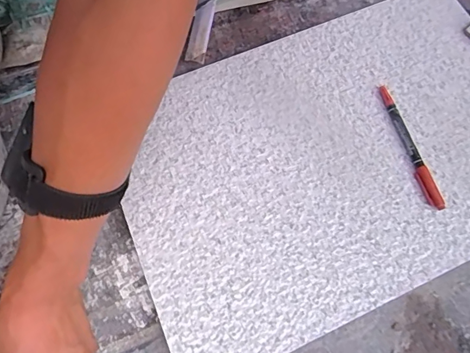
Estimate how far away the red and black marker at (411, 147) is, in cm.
46.7
